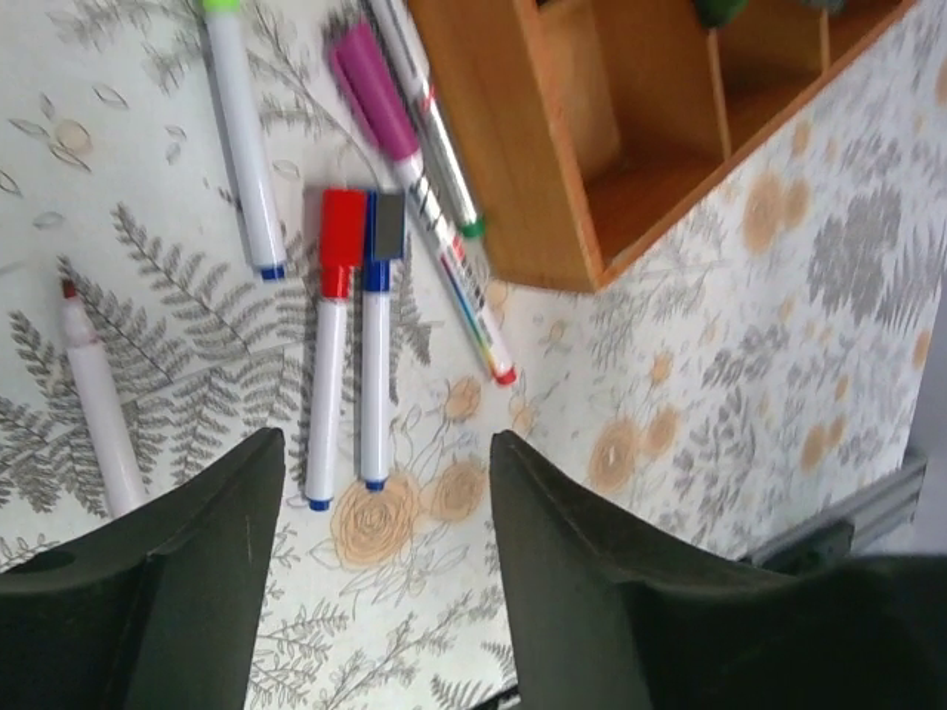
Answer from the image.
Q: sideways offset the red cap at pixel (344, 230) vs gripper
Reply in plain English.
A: 0.5 in left.
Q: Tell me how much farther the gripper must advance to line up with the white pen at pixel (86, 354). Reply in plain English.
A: 1.1 in in the pointing direction.
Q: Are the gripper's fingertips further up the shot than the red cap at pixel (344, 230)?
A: No.
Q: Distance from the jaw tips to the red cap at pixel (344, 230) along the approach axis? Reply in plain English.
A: 3.0 in or so.
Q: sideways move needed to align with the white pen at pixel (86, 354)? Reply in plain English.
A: Should be 3.1 in left.
